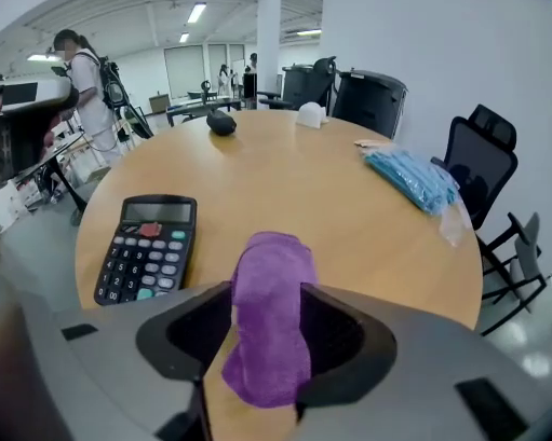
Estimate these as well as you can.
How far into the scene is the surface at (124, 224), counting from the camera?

16.3 cm

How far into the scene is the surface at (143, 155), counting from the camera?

34.4 cm

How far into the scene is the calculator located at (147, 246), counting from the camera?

15.4 cm

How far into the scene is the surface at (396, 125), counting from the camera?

124.8 cm

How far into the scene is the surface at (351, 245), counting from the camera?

21.1 cm

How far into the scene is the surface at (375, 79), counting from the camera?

91.5 cm

